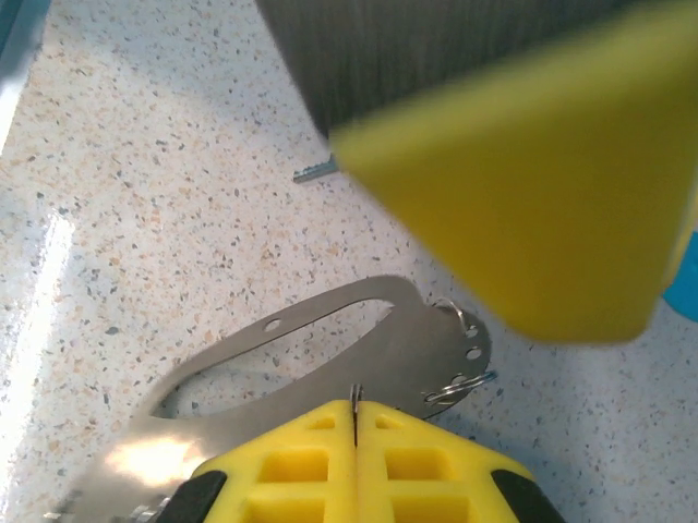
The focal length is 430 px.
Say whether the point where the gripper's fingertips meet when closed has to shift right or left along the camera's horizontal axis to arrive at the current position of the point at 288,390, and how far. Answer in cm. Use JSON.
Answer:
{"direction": "left", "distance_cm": 3.0}

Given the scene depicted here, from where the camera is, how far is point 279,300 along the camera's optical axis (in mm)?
211

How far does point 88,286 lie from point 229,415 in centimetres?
8.5

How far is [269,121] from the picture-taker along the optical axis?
0.246 metres

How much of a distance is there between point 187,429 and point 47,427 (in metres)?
0.052

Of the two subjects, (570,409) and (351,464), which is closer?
(351,464)

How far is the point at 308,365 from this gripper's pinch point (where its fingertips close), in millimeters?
114

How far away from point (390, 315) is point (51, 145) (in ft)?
0.617

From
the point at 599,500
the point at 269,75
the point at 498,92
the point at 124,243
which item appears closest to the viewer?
the point at 498,92

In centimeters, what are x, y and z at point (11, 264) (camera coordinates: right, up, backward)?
(-14.7, 0.1, -18.3)

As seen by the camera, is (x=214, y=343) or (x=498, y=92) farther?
(x=214, y=343)

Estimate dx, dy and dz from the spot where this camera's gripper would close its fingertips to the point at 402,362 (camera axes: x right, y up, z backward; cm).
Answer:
(2.4, -1.3, -11.6)

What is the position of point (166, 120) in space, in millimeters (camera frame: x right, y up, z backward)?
(-99, 78, -228)

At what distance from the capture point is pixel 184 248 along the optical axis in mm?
207

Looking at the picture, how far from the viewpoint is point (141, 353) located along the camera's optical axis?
185 millimetres

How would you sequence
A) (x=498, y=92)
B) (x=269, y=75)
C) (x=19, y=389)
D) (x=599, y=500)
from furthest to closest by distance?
(x=269, y=75) → (x=599, y=500) → (x=19, y=389) → (x=498, y=92)

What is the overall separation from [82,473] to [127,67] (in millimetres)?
203

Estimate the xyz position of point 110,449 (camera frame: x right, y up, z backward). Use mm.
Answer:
(-96, -74, -170)

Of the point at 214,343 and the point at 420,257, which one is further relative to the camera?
the point at 420,257

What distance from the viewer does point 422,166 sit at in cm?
4.1

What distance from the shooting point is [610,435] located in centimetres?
23.6

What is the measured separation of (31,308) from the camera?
0.179 m

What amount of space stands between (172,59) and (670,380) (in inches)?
13.97

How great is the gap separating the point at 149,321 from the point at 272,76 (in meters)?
0.161

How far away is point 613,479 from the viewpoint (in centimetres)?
22.7

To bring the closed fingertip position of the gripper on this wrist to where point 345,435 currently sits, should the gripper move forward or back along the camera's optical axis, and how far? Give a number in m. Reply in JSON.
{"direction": "back", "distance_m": 0.019}

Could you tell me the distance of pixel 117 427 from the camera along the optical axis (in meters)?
0.173
